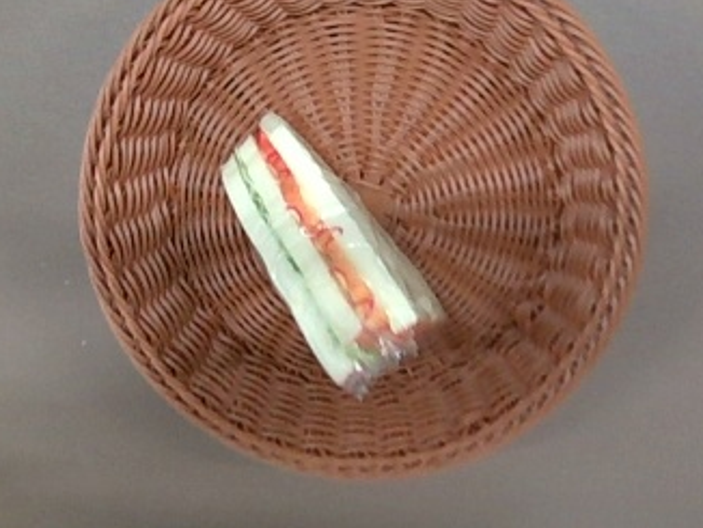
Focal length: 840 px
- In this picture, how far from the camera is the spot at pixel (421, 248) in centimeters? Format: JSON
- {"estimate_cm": 47.3}
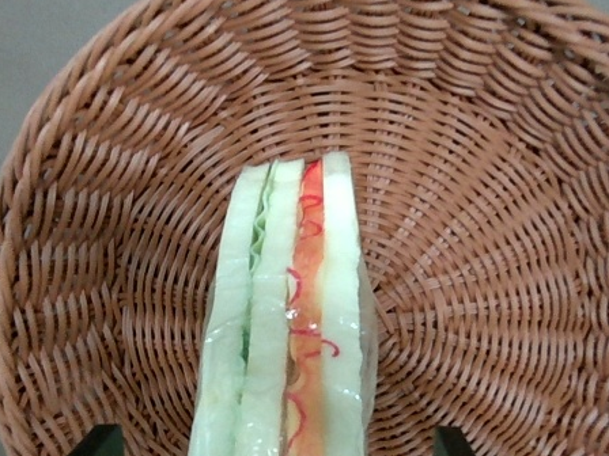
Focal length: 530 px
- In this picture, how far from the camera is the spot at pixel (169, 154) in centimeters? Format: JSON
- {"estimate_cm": 23.9}
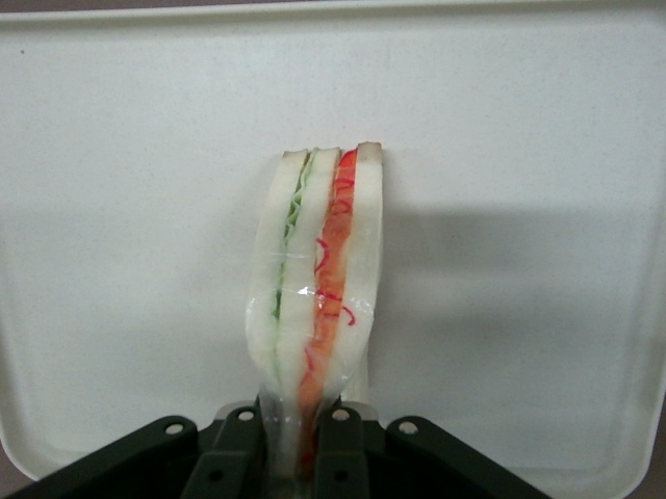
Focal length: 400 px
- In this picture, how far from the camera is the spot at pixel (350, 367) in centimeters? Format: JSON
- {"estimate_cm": 13.3}
